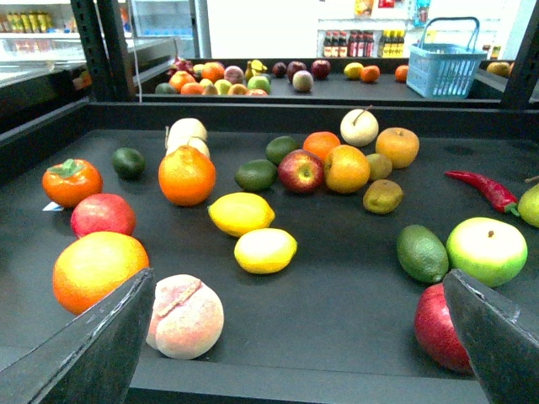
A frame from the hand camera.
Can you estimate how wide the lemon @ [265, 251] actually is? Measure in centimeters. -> around 9 centimetres
